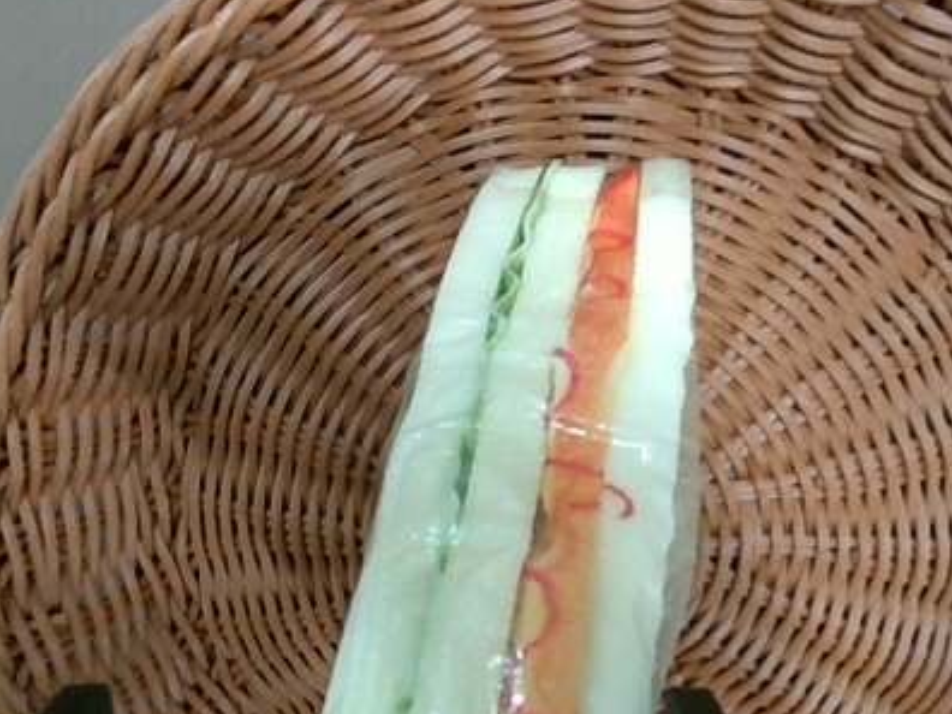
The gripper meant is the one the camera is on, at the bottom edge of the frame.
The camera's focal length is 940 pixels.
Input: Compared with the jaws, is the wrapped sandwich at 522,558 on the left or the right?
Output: right
